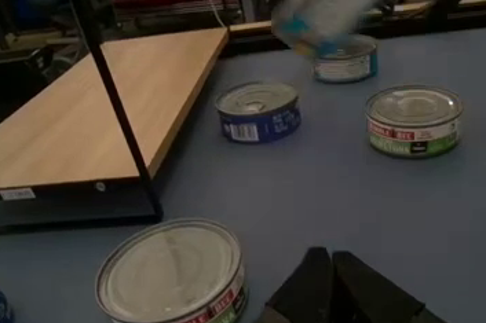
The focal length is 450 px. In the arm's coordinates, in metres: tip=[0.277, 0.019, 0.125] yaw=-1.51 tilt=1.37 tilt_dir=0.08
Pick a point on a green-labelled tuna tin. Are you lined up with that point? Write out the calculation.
Green-labelled tuna tin: pixel (172, 289)
Where the gripper would land if lowered straight down: below the picture
Gap right in the picture: about -0.090 m
Gap up in the picture: about 0.102 m
Picture right, in the arm's axes = (cos(yaw), sin(yaw)) = (cos(-1.51), sin(-1.51)) = (0.061, -0.998)
Picture up, in the arm's axes = (-sin(yaw), cos(yaw)) = (0.998, 0.061)
Move = gap right * picture right + gap up * picture up = -0.090 * (0.061, -0.998) + 0.102 * (0.998, 0.061) = (0.096, 0.096) m
New position = tip + move = (0.277, 0.019) + (0.096, 0.096) = (0.373, 0.115) m
Length of the move = sqrt(0.096^2 + 0.096^2) = 0.136 m
Lined up (within 0.02 m)? 0.136 >= 0.02, so no
